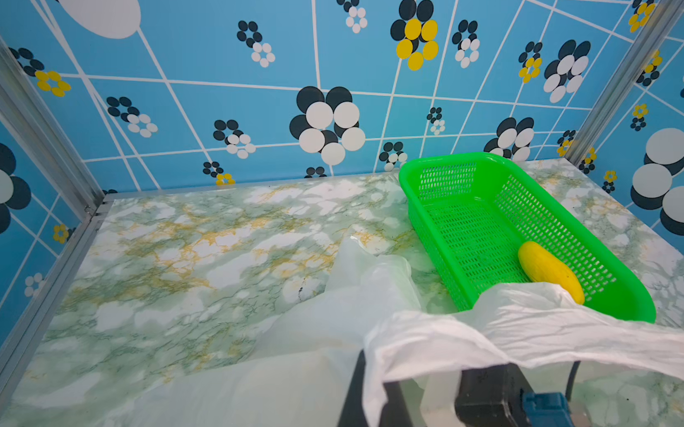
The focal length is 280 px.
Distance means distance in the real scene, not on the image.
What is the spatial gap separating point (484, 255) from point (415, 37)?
0.407 metres

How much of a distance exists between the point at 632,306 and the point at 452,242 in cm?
26.3

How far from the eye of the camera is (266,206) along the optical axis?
1.874ft

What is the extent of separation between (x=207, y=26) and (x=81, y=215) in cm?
41.7

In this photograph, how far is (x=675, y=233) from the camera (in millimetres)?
554

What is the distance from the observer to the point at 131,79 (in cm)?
48.6

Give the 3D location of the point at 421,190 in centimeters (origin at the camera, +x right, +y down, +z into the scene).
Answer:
(17.0, -4.6, 56.2)

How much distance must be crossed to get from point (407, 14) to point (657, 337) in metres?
0.537

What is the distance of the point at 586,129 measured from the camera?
698 mm

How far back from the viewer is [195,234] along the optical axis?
520 millimetres

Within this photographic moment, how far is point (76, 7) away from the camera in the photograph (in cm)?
41.8

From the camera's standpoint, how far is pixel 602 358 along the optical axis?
100mm

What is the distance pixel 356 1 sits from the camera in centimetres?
45.5

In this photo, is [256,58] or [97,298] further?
[256,58]

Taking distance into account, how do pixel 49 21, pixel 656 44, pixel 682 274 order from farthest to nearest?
pixel 656 44
pixel 682 274
pixel 49 21

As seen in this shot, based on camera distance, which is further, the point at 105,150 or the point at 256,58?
the point at 105,150

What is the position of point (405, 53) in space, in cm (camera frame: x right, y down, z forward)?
(12.8, -29.2, 52.1)

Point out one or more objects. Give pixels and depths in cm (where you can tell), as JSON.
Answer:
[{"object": "plastic bag", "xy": [560, 330]}, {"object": "green basket", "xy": [447, 179], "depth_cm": 56.3}]
